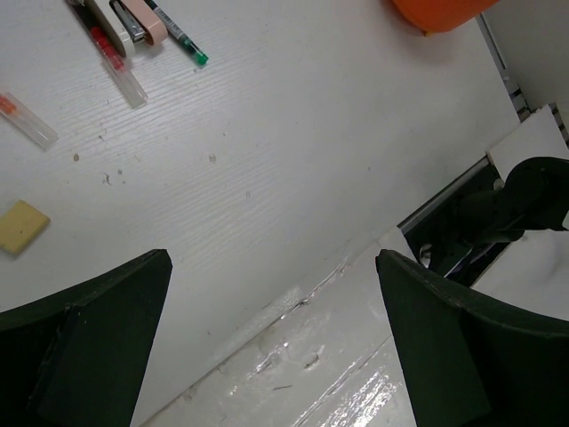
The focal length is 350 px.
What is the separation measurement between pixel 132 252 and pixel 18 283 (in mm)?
77

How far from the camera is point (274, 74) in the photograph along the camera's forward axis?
1.158ft

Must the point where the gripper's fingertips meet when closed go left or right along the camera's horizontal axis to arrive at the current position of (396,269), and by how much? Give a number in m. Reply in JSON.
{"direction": "right", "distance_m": 0.046}

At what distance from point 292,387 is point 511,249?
0.37m

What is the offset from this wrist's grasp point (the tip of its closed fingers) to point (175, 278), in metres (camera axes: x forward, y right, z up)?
(0.143, -0.088, -0.035)

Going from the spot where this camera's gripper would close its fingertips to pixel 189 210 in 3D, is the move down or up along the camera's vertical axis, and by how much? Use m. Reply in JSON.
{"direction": "up", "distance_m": 0.023}

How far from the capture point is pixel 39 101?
262 mm

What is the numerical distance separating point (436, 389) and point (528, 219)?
335 millimetres

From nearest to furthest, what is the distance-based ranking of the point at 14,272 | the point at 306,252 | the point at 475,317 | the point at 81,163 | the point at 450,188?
the point at 475,317 → the point at 14,272 → the point at 81,163 → the point at 306,252 → the point at 450,188

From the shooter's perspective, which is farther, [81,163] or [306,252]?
[306,252]

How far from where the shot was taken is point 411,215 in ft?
1.37

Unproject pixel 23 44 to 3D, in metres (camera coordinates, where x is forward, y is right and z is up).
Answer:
(0.261, -0.199, 0.131)

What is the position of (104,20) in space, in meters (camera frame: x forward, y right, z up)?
(0.269, -0.143, 0.155)

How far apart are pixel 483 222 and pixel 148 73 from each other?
383 millimetres

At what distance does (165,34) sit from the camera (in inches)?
11.53

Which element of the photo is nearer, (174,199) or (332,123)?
(174,199)

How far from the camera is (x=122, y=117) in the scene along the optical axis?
0.29m

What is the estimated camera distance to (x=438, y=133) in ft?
1.48

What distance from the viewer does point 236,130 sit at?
32.9cm

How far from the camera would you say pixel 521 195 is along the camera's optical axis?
34.8 centimetres

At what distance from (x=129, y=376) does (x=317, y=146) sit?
297 mm

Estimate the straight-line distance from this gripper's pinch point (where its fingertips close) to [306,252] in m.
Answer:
0.20

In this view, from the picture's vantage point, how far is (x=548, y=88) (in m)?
0.56

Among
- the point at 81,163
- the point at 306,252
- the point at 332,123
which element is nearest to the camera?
the point at 81,163

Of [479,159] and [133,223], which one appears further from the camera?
[479,159]

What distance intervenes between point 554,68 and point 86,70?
65.6 centimetres

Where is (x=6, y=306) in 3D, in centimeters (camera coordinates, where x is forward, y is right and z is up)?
(24.1, -19.6, -6.2)
